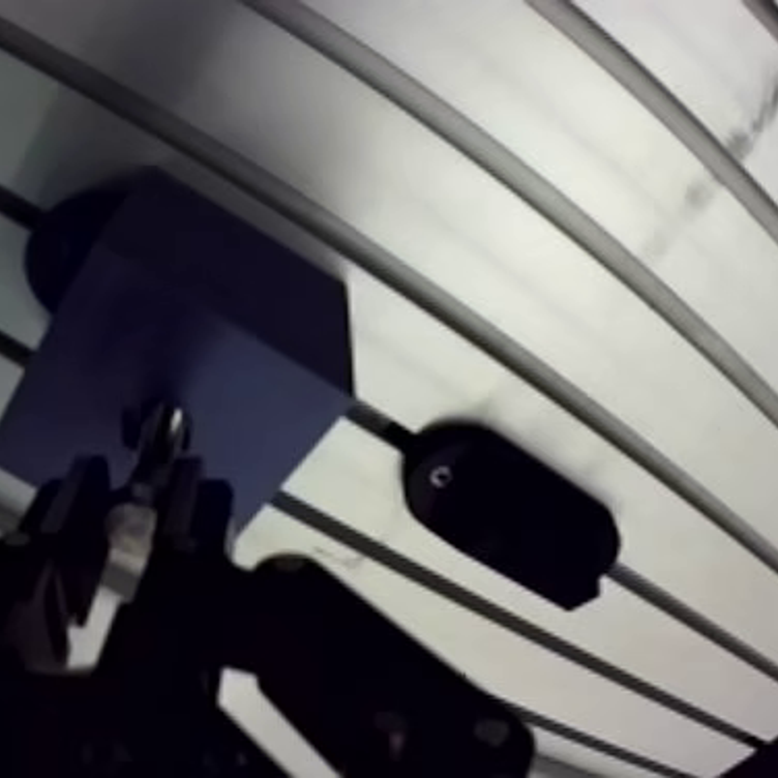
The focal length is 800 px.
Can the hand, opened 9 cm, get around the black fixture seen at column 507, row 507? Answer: yes
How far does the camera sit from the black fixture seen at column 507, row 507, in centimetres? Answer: approx. 28.6 cm
